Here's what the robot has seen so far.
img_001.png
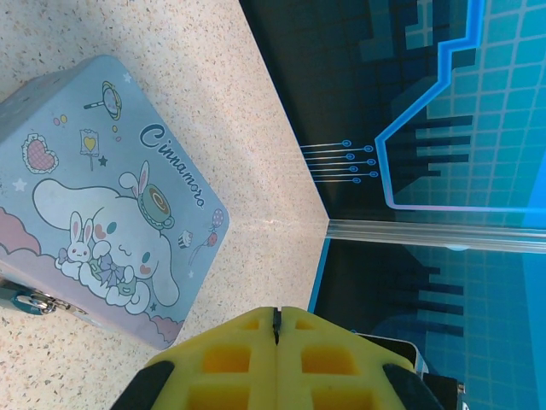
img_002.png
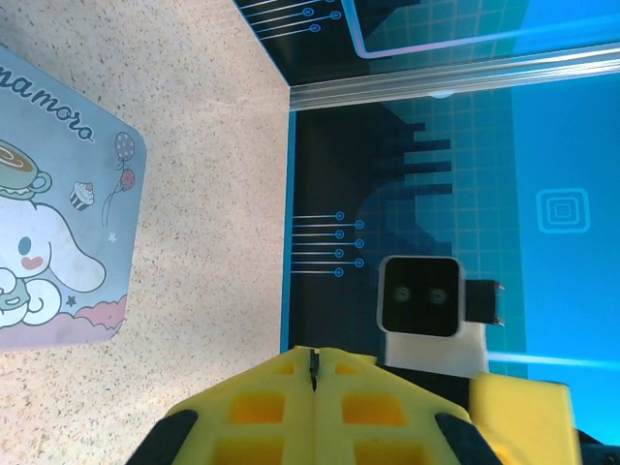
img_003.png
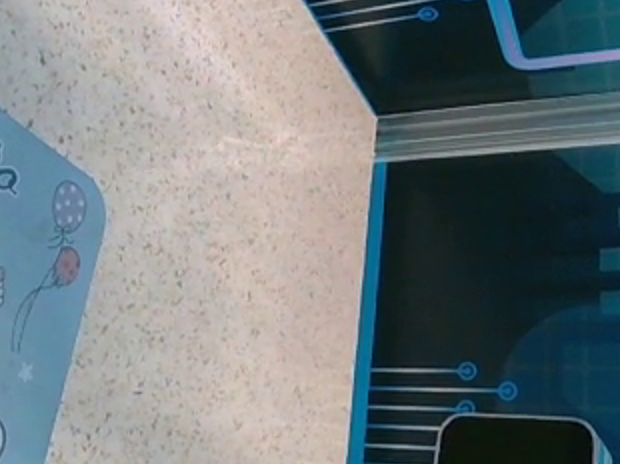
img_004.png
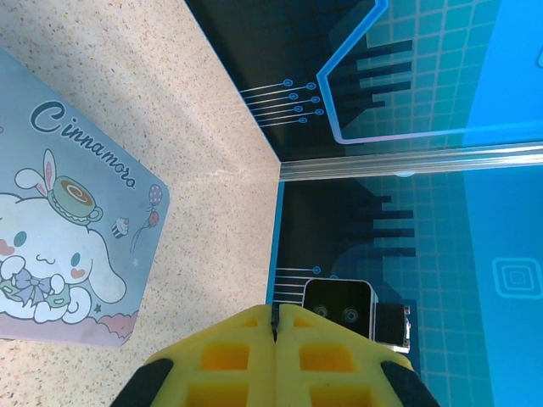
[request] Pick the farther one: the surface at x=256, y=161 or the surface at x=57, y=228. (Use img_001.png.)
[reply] The surface at x=256, y=161
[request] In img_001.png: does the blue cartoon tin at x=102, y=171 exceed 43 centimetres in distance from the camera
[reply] No
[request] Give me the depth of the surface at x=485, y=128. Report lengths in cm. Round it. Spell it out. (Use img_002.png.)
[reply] Sixty-nine centimetres
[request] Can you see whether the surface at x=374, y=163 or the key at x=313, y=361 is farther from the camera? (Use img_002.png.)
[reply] The surface at x=374, y=163
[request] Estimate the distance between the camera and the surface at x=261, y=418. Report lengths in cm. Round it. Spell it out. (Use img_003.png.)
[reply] Fifty-four centimetres
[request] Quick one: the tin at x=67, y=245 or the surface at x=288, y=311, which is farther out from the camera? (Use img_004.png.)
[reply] The tin at x=67, y=245
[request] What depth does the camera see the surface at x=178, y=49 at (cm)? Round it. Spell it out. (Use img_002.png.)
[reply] Forty centimetres
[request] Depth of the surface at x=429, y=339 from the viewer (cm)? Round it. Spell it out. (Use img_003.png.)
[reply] Seventy-seven centimetres
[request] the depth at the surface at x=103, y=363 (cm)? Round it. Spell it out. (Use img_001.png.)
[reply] Twenty-eight centimetres
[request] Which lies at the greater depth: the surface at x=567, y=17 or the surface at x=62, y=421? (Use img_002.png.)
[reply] The surface at x=567, y=17
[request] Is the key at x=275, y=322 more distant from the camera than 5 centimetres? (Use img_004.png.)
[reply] Yes
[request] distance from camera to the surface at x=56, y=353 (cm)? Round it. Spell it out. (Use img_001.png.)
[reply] Twenty-five centimetres
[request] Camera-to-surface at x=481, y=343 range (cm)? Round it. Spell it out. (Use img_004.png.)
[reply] Fifty-nine centimetres
